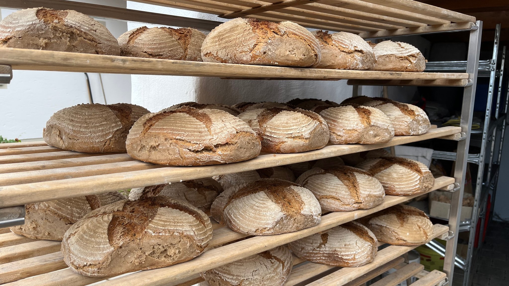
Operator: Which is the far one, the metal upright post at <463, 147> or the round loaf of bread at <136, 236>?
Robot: metal upright post
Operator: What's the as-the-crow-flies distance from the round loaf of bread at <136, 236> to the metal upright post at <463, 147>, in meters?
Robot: 0.969
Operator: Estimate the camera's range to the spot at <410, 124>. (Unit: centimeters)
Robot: 121.6
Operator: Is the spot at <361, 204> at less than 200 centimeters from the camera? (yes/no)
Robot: Yes
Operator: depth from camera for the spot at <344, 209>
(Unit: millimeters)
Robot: 1111
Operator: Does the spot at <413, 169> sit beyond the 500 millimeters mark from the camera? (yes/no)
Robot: Yes
